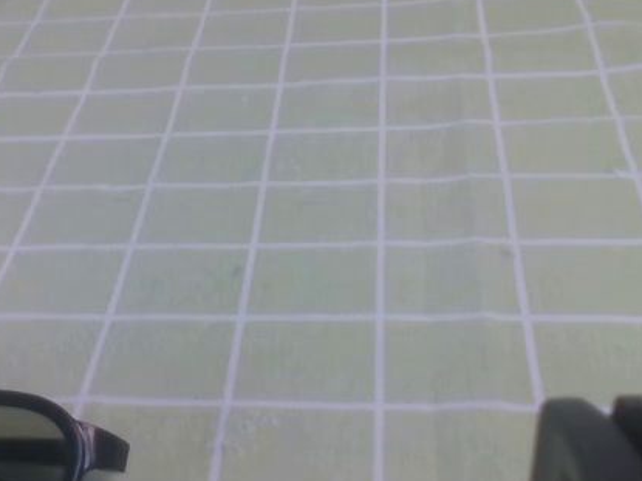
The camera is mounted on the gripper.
[request] Camera-to-point [531, 246] range? Answer in centimetres. Use a full sentence.
[reply] Along the camera's viewing axis, point [531, 246] is 38.2 cm out.
[request] Work out how far point [522, 180] is from the camera's viewpoint. Answer in centimetres. Use a full sentence.
[reply] The distance from the camera to point [522, 180] is 42.0 cm.
[request] Point [226, 192] from point [531, 246], distance? Answer in centimetres. Use a full sentence.
[reply] Measured in 3D, the distance from point [226, 192] to point [531, 246] is 13.5 cm.
[request] How much deeper does point [399, 57] sit in the image than point [226, 192]? Answer in centimetres. Use a full sentence.
[reply] The difference in camera distance, point [399, 57] minus point [226, 192], is 9.8 cm.
[request] From this vantage point, how far off is point [402, 105]? Answer in centimetres. Use a full sentence.
[reply] Point [402, 105] sits 48.0 cm from the camera.
[request] Give the depth of point [324, 382] relative to the camera. Answer in centimetres. Use a full sentence.
[reply] The camera sees point [324, 382] at a depth of 32.4 cm.
[request] Please tell me the depth of point [484, 223] as seen from the camera. Answer in centimetres. Use a full sentence.
[reply] The camera sees point [484, 223] at a depth of 39.6 cm.
